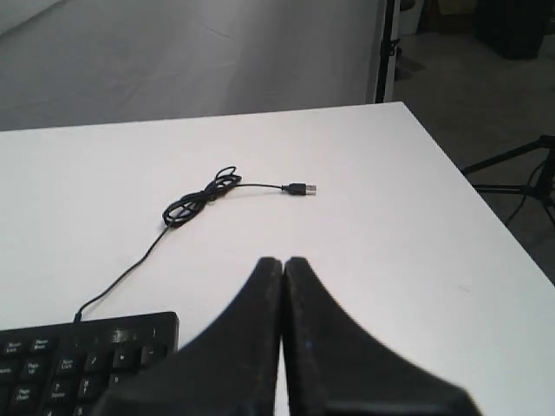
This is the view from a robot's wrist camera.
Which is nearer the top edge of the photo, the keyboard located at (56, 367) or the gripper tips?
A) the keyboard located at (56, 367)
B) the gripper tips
B
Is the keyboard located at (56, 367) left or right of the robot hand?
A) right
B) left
B
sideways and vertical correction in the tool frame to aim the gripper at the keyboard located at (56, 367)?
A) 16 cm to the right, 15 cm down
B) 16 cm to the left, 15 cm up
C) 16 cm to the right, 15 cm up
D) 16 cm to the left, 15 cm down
D
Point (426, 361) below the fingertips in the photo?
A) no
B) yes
B
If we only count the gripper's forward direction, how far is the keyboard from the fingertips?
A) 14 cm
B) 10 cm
A
